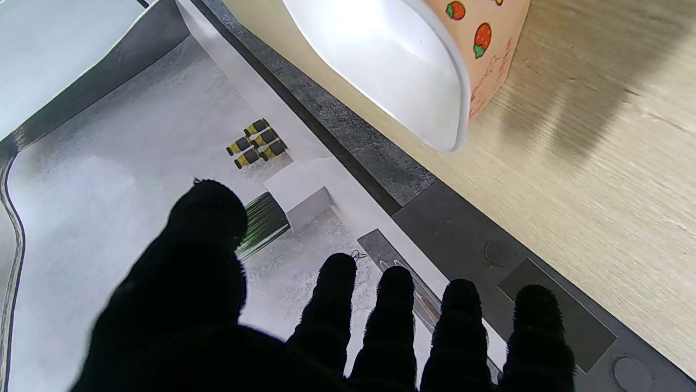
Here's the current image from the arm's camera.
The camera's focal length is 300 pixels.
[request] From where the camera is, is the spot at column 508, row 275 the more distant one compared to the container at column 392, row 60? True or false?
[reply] true
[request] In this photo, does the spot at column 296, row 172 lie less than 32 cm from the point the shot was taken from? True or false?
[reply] false
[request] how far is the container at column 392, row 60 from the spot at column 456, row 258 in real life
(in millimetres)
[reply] Close to 294 mm.
